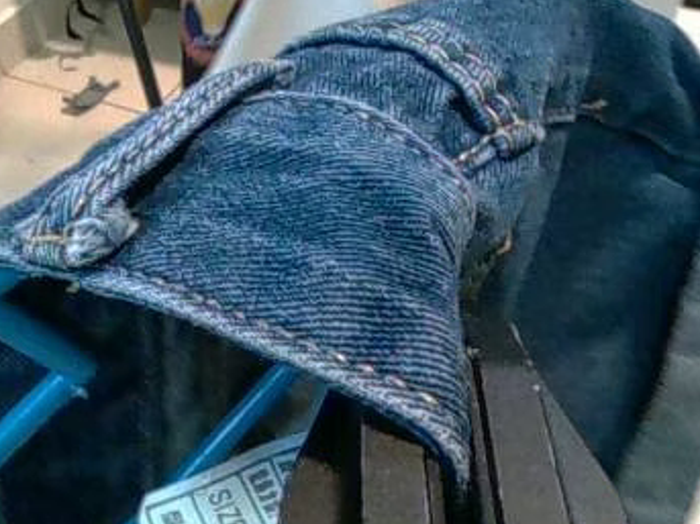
How long would a straight line from the spot at pixel (666, 213) to the waistband near (362, 182) be?
~75 mm
the spot at pixel (603, 90) further than 200 mm from cam
no
What is the direct line distance between the spot at pixel (366, 394) and the spot at pixel (533, 490)?
~17 mm
